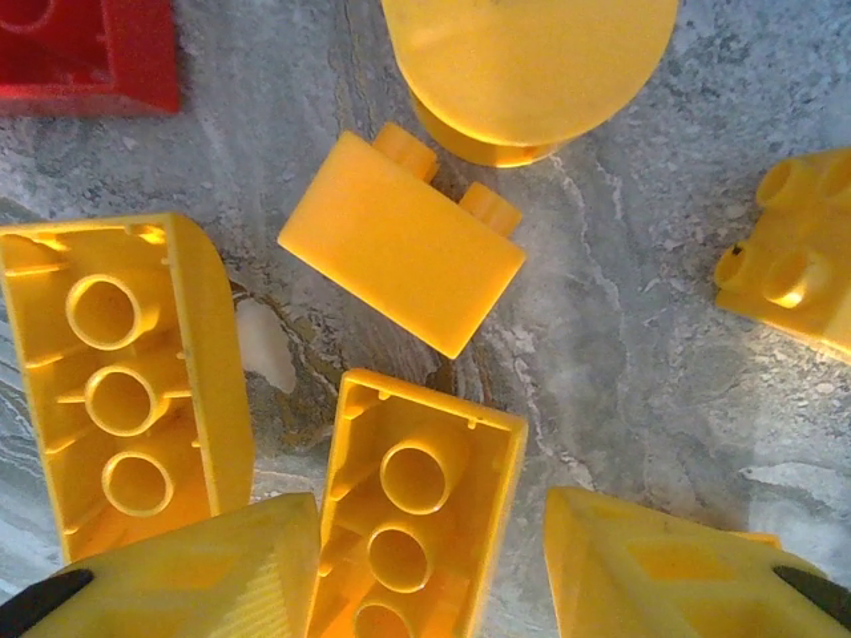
The lateral move that lines the hand up with the long brick seen at (126,386) is 5.6 centimeters to the left.
The approach depth from the fingertips to the long brick seen at (126,386) is about 1.1 centimeters.
Right now, the upturned yellow brick seen at (419,485) is 0.6 centimeters from the gripper tips.
